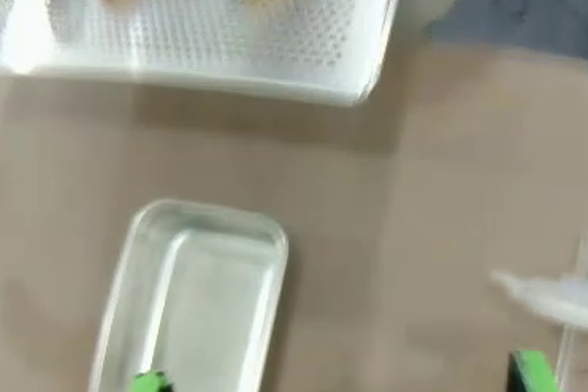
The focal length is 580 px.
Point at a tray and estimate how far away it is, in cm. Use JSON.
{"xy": [194, 295], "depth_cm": 45.8}
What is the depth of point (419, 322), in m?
0.43
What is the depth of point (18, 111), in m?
0.53
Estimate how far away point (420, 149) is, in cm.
46.6
